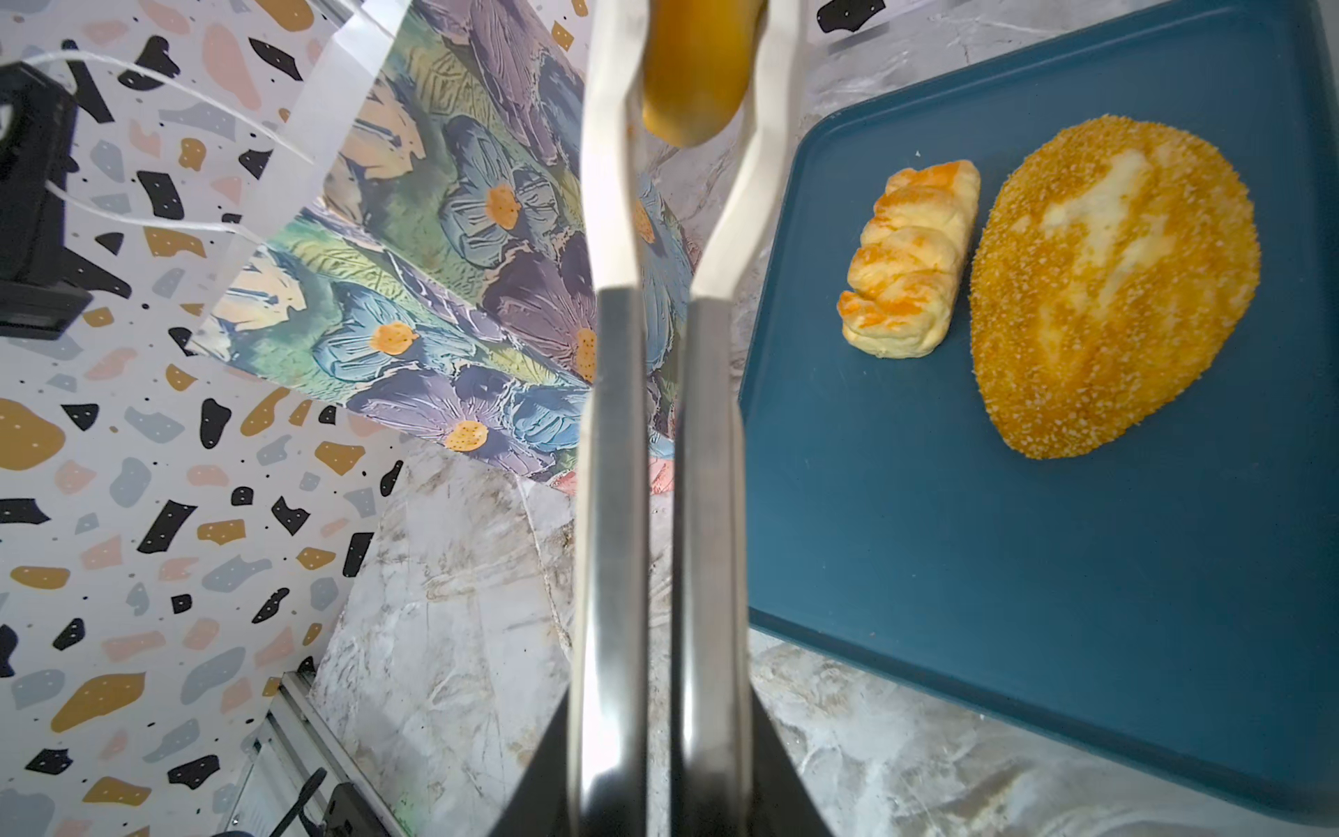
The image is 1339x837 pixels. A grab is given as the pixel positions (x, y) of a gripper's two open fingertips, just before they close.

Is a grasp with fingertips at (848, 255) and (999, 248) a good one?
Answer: Yes

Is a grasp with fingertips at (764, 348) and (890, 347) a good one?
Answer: No

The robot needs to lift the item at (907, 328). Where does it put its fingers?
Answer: [[843, 268], [992, 273]]

